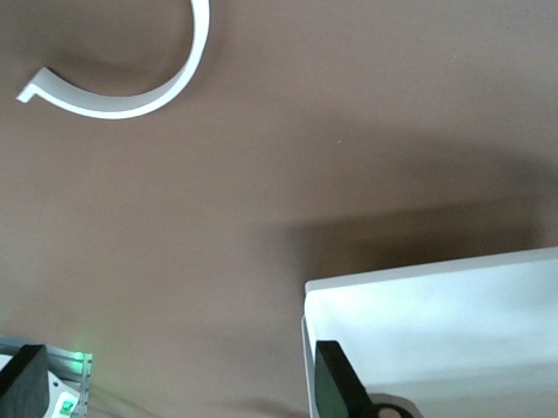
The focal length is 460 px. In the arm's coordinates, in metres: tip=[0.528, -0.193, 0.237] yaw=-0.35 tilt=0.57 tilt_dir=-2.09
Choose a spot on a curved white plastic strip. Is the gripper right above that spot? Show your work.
Curved white plastic strip: pixel (46, 84)
Spot straight below the gripper: (229, 66)
Offset right in the picture: about -0.145 m
Offset up in the picture: about -0.010 m
Picture right, in the arm's axes = (cos(yaw), sin(yaw)) = (cos(-0.35), sin(-0.35)) = (0.939, -0.343)
Picture up, in the arm's axes = (-sin(yaw), cos(yaw)) = (0.343, 0.939)
Move = offset right * picture right + offset up * picture up = -0.145 * (0.939, -0.343) + (-0.010) * (0.343, 0.939) = (-0.140, 0.040) m
New position = tip + move = (0.528, -0.193) + (-0.140, 0.040) = (0.388, -0.153) m
Distance to move = sqrt((-0.140)^2 + 0.040^2) = 0.146 m
Lined up (within 0.02 m)? 0.146 >= 0.02, so no
